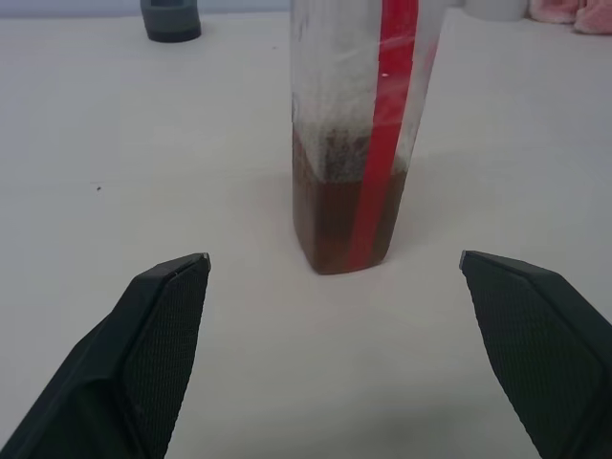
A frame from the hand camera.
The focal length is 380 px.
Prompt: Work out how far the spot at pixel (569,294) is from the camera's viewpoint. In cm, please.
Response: 7.0 cm

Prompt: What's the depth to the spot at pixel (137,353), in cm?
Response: 6.1 cm

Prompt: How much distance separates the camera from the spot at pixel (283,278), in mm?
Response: 187 mm

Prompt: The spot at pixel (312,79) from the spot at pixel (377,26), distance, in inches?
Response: 1.1 in

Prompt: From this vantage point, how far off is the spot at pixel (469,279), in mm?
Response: 99 mm

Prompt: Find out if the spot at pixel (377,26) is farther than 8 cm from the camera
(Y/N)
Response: Y

